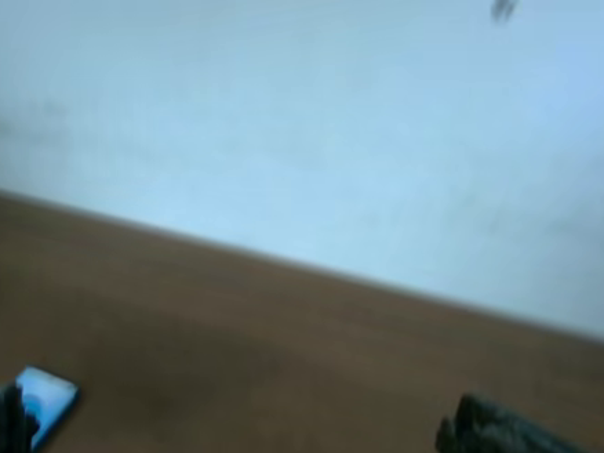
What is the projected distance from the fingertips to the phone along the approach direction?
I'd say 28.5 cm.
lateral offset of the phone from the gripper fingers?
Maybe 20.4 cm left.
